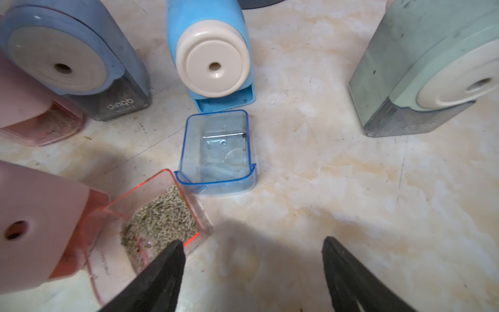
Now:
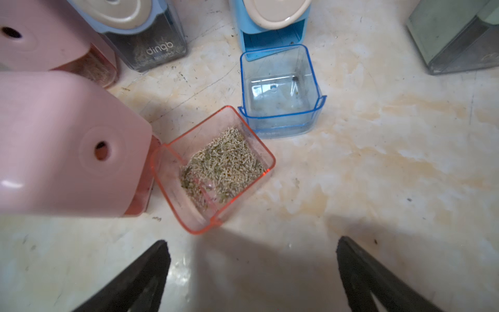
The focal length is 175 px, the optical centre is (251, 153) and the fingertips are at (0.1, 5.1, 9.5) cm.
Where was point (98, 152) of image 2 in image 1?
[14, 228]
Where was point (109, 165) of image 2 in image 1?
[24, 241]
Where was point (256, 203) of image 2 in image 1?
[192, 263]
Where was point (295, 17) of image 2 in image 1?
[235, 87]
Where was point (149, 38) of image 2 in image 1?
[111, 94]
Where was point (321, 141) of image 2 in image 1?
[261, 199]
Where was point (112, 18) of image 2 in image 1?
[69, 85]
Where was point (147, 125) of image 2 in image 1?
[84, 189]
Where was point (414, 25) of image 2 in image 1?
[353, 91]
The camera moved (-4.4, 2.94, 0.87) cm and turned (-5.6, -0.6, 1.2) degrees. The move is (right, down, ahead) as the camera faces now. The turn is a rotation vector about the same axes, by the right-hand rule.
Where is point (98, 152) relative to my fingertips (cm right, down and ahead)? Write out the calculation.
Same point in image 1: (14, 228)
Lens distortion: small
With the camera's turn undone = (14, 228) rotated by (5.6, 0.6, -1.2) degrees = (29, 212)
Parallax in x = 29 - 98 = -69 px
Pixels from centre = 29 - 251 = -222 px
Depth = (focal length * move right - pixels from centre * move ahead) / parallax = (175 * (-4.4) - (-222) * 0.87) / (-69) = (-770 - (-193.14)) / (-69) = -576.86 / (-69) = 8.4 cm
Right of the camera = (x - centre x) * depth / focal length = (98 - 251) * 8.4 / 175 = -7.3 cm
Down from the camera = (y - centre y) * depth / focal length = (152 - 153) * 8.4 / 175 = 0.0 cm
Offset = (right, down, depth) - fingertips = (-7.3, 0.0, 8.4) - (0.1, 5.1, 9.5) = (-7.4, -5.1, -1.1) cm
Would the fingertips close on that exact spot? no
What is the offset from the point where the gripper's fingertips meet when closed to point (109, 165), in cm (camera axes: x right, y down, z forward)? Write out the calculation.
Same point in image 1: (24, 241)
Lens distortion: small
With the camera's turn undone = (24, 241) rotated by (5.6, 0.6, -1.2) degrees = (40, 224)
Parallax in x = 40 - 109 = -69 px
Pixels from centre = 40 - 251 = -211 px
Depth = (focal length * move right - pixels from centre * move ahead) / parallax = (175 * (-4.4) - (-211) * 0.87) / (-69) = (-770 - (-183.57)) / (-69) = -586.43 / (-69) = 8.5 cm
Right of the camera = (x - centre x) * depth / focal length = (109 - 251) * 8.5 / 175 = -6.9 cm
Down from the camera = (y - centre y) * depth / focal length = (165 - 153) * 8.5 / 175 = 0.6 cm
Offset = (right, down, depth) - fingertips = (-6.9, 0.6, 8.5) - (0.1, 5.1, 9.5) = (-7.0, -4.5, -1.0) cm
Would the fingertips close on that exact spot? no
